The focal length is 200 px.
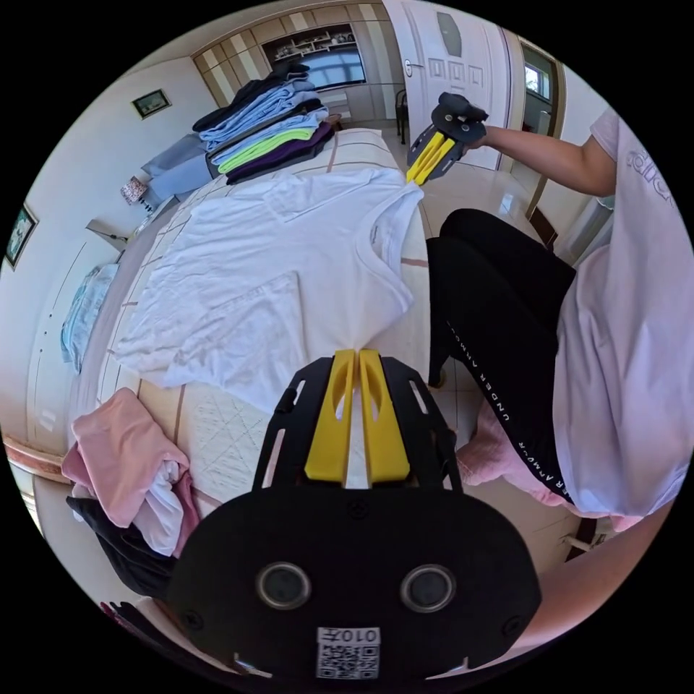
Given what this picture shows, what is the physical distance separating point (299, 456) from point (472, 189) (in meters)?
1.78

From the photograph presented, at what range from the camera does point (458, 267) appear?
10.30 inches

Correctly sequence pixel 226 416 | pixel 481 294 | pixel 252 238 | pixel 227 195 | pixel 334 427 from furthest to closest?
pixel 227 195 > pixel 252 238 > pixel 481 294 > pixel 226 416 > pixel 334 427

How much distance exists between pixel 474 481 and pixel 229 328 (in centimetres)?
52.7

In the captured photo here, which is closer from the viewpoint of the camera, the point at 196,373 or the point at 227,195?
the point at 196,373

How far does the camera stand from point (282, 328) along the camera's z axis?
22.0cm

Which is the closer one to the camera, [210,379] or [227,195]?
[210,379]

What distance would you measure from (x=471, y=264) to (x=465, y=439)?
1.916 feet

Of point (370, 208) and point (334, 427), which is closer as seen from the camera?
point (334, 427)

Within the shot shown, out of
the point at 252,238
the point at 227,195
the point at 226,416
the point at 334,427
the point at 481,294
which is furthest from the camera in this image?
the point at 227,195

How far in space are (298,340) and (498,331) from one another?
0.26 m

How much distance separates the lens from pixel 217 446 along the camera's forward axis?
0.625 feet

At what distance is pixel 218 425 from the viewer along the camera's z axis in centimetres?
19.9

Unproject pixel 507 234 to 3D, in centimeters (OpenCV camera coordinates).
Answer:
(27.7, -20.9, 25.4)

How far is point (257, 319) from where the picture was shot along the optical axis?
23.1 centimetres

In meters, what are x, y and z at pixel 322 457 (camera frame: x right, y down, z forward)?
(-0.010, 0.037, 0.066)

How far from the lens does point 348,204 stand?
0.29m

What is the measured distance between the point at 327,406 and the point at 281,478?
0.04 meters

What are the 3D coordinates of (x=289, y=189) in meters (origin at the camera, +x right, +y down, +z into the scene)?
(-0.131, -0.355, 0.339)

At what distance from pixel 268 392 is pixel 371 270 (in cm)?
18.2

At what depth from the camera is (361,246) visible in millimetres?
247

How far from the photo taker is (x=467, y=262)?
0.841 ft

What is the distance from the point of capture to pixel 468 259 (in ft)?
0.84
